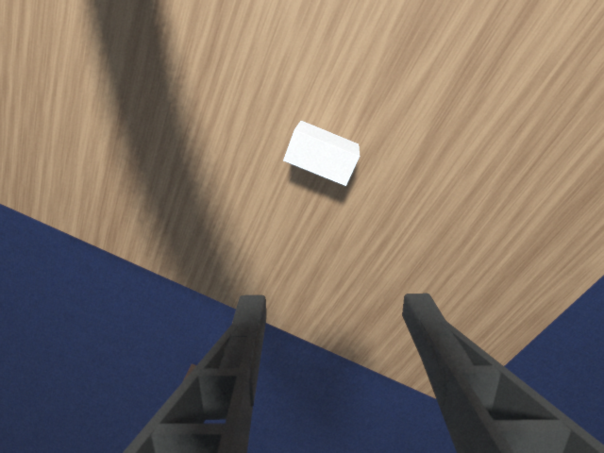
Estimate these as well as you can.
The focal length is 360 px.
What is the depth value of pixel (517, 61)? Round it. Write numbers in words.
fourteen inches
Give me the depth of the block at (322, 153). Round it. Write numbers in words.
fifteen inches
what is distance of pixel (94, 157) to the camera
Round it. Write numbers in words.
eighteen inches
